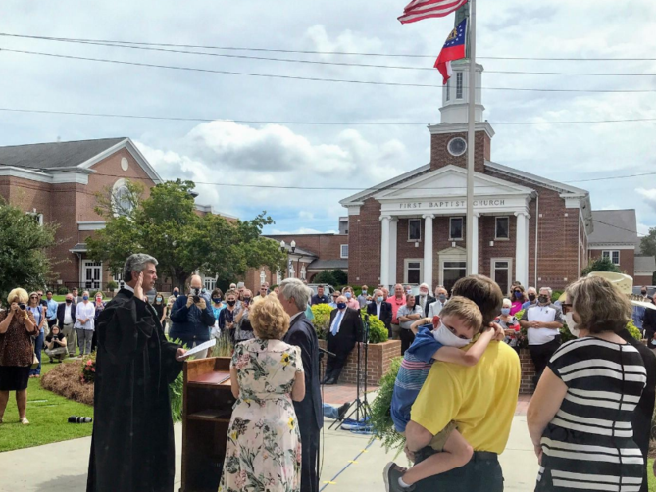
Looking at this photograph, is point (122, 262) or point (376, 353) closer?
point (376, 353)

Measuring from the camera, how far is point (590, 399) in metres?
3.33

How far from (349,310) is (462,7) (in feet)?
31.3

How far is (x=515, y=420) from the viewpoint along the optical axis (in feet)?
32.7

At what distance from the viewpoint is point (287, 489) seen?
179 inches

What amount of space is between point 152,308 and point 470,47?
46.0ft

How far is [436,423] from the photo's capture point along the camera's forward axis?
3219 millimetres

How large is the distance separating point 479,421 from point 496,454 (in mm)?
240

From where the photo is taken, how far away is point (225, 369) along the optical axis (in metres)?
6.48

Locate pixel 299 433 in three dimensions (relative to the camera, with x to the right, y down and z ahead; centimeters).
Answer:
(-21, 137, 489)

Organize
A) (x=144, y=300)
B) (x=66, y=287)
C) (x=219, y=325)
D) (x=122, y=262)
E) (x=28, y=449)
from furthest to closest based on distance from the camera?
(x=66, y=287) > (x=122, y=262) > (x=219, y=325) > (x=28, y=449) > (x=144, y=300)

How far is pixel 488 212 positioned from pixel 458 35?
2859 centimetres

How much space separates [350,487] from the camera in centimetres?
630

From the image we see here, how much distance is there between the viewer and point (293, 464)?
459 cm

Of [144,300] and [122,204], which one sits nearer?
[144,300]

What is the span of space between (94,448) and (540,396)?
339 centimetres

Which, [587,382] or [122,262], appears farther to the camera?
[122,262]

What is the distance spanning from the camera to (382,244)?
155 feet

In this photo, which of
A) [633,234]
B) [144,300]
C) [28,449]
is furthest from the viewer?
[633,234]

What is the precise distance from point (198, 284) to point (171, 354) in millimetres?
6478

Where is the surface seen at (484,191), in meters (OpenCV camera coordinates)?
(10.24, -3.57, 44.96)

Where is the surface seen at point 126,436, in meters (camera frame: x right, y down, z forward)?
(-1.55, 1.47, 5.04)

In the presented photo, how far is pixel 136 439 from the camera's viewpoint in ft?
16.7
